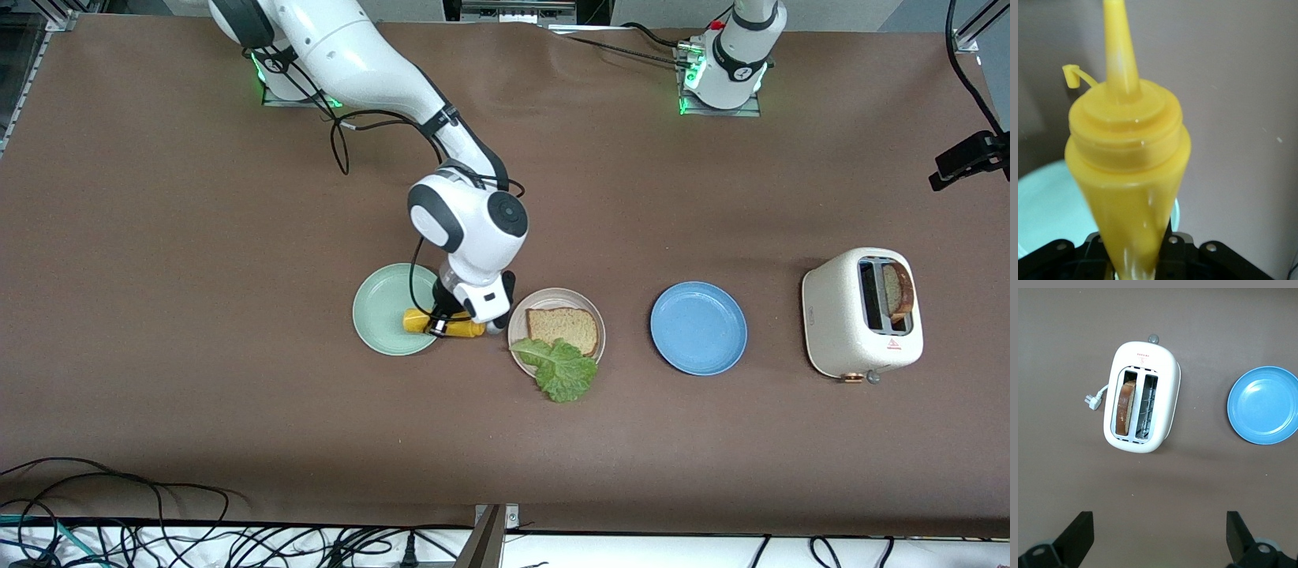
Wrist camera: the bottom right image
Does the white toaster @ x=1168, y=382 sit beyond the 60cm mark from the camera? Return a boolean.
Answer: false
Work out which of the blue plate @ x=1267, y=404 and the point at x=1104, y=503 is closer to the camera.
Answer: the blue plate @ x=1267, y=404
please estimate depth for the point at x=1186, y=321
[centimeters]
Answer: approximately 57.6cm
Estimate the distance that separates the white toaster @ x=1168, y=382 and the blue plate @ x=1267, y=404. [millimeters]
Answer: approximately 292mm
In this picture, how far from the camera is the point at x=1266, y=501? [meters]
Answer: approximately 0.609m
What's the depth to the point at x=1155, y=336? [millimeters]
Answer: approximately 484mm
